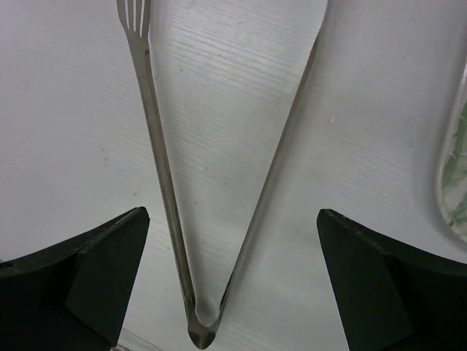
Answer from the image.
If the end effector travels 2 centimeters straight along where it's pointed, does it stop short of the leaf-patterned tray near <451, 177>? yes
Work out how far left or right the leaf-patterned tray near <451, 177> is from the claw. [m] 0.140 meters to the right
